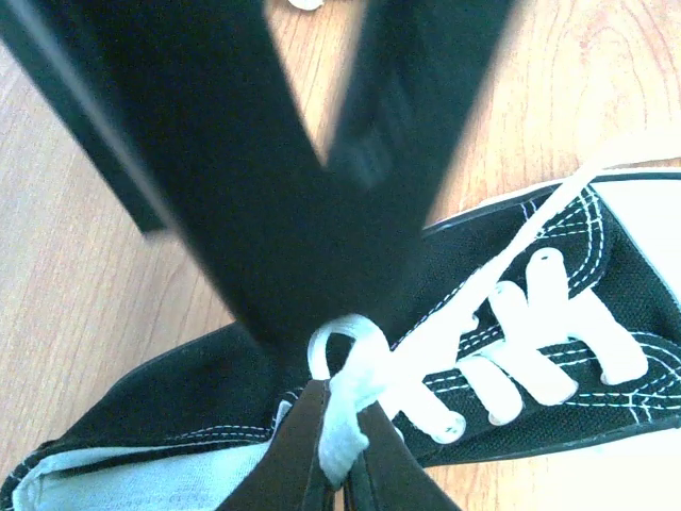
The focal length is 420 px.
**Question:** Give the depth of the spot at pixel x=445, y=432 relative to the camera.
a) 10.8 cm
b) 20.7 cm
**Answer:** a)

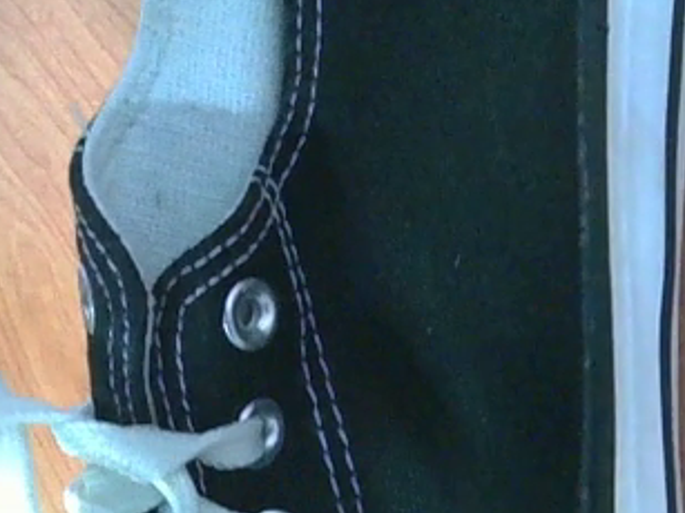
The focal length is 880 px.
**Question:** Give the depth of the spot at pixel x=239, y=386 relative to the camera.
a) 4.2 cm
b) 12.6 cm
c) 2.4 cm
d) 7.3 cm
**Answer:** b)

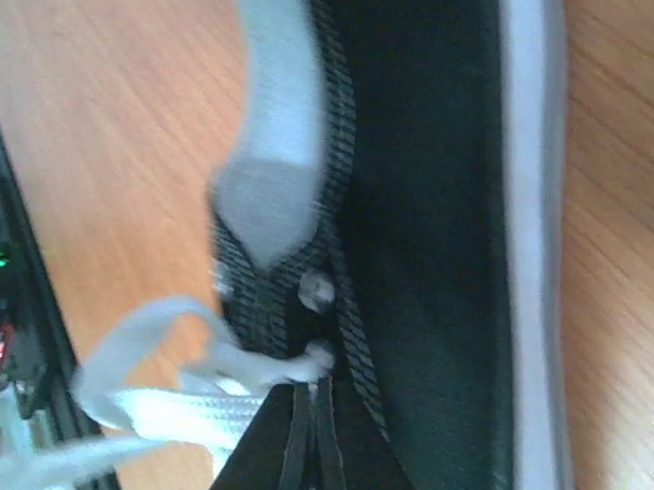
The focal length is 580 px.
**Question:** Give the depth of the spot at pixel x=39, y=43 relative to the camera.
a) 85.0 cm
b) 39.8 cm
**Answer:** b)

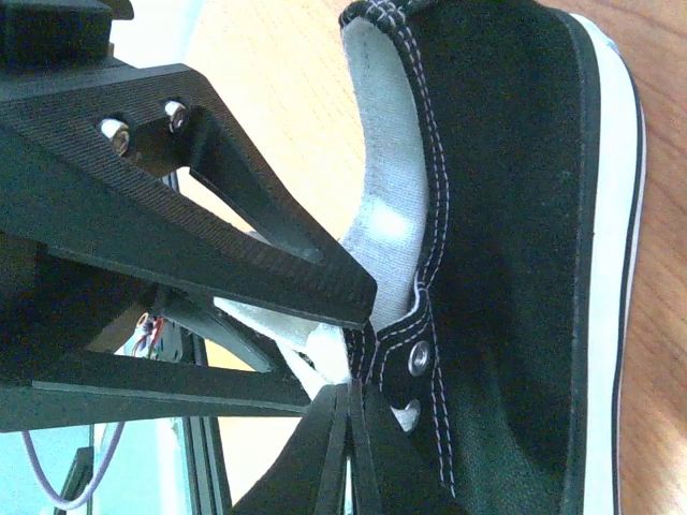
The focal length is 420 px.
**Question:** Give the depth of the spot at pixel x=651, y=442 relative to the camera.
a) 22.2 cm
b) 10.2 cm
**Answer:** b)

